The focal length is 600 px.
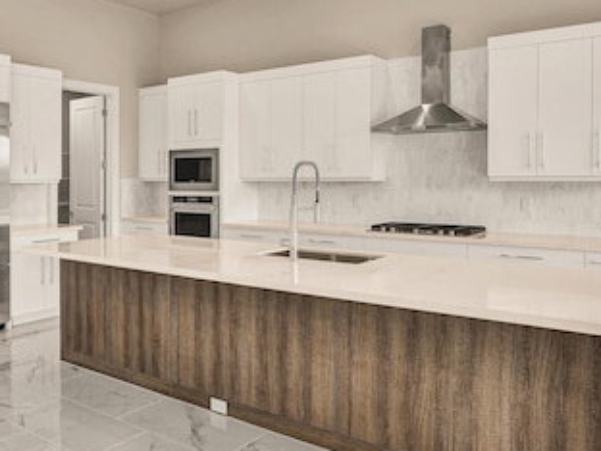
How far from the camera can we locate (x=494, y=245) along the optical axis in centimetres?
439

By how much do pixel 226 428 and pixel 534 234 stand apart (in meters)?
2.92

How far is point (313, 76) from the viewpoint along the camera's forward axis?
5.49 metres

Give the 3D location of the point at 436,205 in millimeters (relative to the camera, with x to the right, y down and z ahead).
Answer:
(1151, -192, 5289)

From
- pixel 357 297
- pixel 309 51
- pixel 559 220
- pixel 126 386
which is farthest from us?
pixel 309 51

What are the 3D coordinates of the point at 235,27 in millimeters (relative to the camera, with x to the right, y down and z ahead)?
(-710, -2158, 6373)

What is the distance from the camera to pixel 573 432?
234 cm

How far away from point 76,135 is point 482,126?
4.92 meters

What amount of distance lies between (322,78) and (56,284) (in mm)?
3102

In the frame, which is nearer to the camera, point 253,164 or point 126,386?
point 126,386

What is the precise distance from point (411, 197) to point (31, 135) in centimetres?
352

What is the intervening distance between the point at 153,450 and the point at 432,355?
4.60 feet

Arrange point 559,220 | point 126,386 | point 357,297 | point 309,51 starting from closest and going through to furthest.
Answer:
1. point 357,297
2. point 126,386
3. point 559,220
4. point 309,51

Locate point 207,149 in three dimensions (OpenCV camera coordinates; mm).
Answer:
(-957, -783, 6021)

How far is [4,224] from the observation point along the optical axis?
195 inches

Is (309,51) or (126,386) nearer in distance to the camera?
(126,386)

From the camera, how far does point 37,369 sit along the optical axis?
4.08m

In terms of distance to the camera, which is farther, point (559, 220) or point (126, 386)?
point (559, 220)

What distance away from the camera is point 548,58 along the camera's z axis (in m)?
4.42

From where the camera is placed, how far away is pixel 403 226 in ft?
16.6

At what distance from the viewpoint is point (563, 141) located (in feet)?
14.5

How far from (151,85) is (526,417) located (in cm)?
576

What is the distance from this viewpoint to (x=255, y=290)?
10.2 ft
